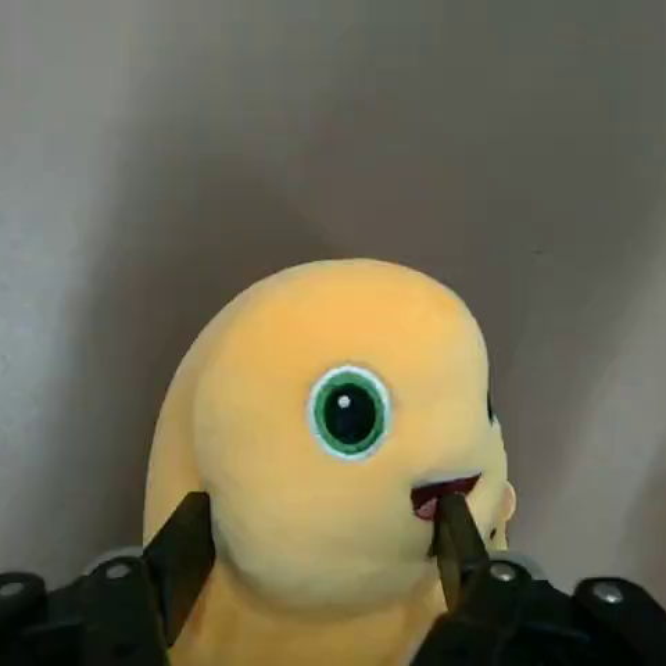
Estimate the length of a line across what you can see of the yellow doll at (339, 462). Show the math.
Actual size ≈ 10.4 cm
Edge pixels: (150, 462), (505, 462)
Apparent size = 505 − 150 = 355 px
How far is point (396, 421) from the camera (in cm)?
13.7
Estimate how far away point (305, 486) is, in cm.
13.5
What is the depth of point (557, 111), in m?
0.23
